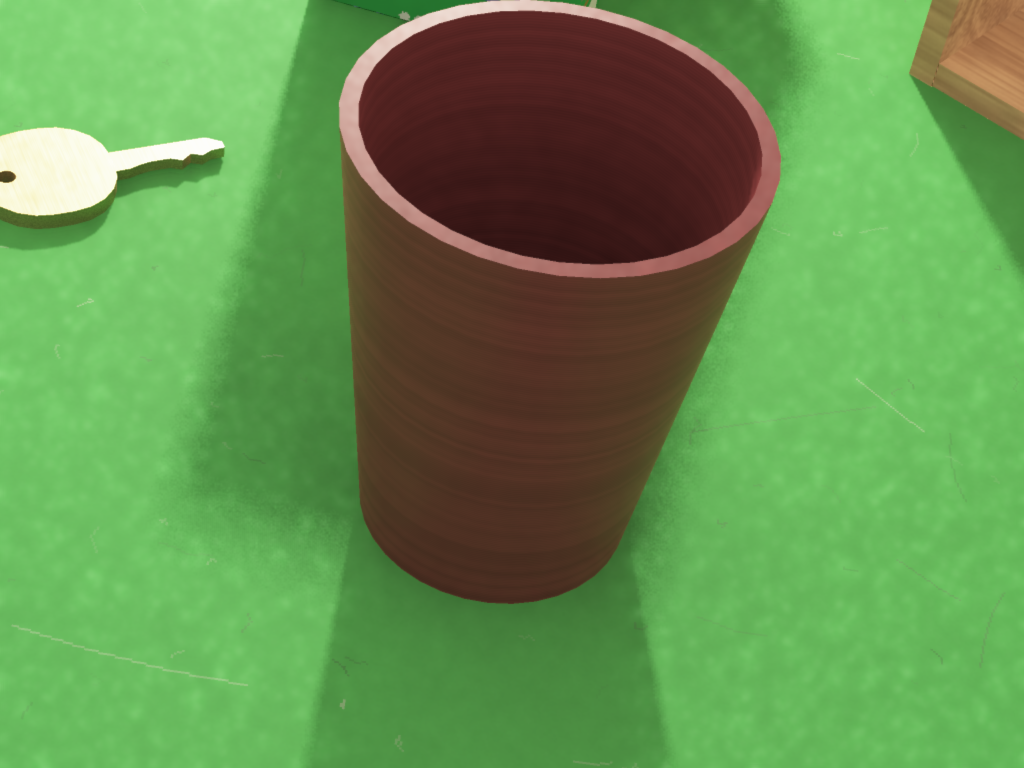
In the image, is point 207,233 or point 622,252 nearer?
point 622,252

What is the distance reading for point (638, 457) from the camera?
1.210 ft

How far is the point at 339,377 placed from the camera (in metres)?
0.424

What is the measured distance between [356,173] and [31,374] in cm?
10.8

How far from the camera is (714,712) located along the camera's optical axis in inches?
14.87

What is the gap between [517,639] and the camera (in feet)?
1.258

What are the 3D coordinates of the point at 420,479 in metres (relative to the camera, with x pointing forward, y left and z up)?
(0.369, 0.015, -0.016)

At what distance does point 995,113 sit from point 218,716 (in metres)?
0.249

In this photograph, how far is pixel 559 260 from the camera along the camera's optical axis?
1.307 ft

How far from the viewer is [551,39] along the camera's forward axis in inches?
14.68

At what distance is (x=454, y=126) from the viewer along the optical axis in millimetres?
378

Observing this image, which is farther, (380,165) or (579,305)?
(380,165)

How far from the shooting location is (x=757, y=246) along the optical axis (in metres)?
0.470

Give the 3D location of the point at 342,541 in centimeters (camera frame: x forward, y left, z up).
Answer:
(39.4, 3.0, -2.8)

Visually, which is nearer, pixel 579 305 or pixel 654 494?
pixel 579 305

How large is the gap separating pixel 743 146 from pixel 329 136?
14.3 cm

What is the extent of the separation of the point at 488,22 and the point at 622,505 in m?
0.085
